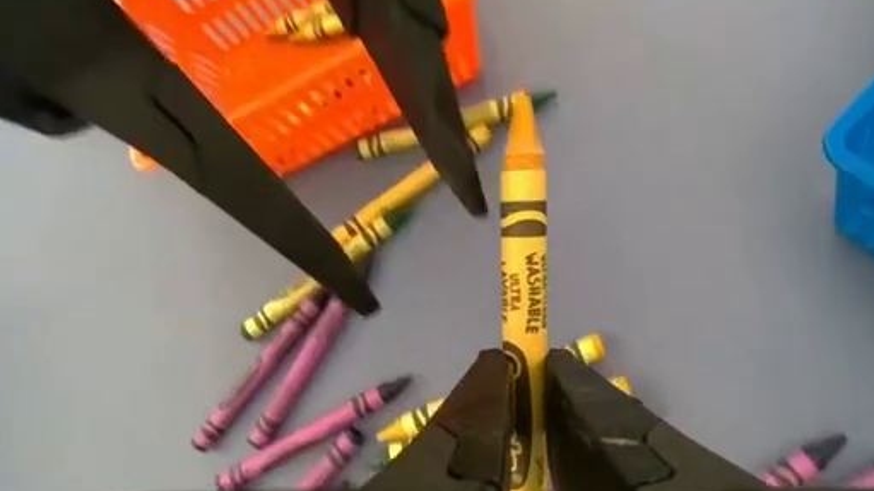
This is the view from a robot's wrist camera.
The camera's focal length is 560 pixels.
How far is the yellow-orange crayon at (520, 236) from where the fingertips are? A rough figure will do. Don't use digits.
Three centimetres.
